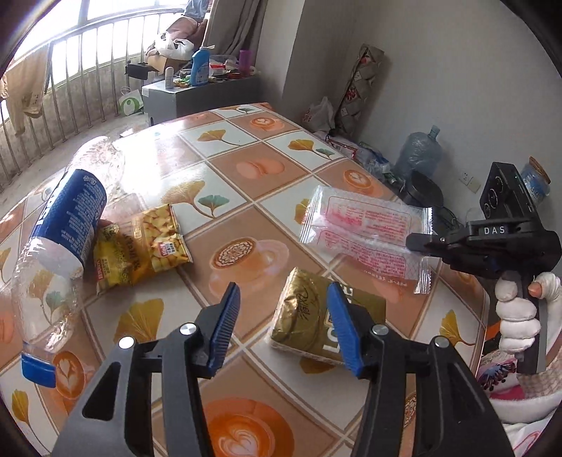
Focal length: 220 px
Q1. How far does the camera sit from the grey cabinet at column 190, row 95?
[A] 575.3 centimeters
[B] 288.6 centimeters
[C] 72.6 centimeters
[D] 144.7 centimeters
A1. C

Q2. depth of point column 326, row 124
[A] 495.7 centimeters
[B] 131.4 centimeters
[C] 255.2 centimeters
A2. B

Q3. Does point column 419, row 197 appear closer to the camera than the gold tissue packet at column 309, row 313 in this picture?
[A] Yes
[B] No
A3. B

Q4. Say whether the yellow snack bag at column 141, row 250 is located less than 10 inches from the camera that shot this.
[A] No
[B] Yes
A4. B

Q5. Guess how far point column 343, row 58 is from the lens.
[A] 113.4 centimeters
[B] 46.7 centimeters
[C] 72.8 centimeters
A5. A

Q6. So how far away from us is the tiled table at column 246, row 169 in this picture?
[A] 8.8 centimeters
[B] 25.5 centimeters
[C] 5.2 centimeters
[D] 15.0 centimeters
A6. B

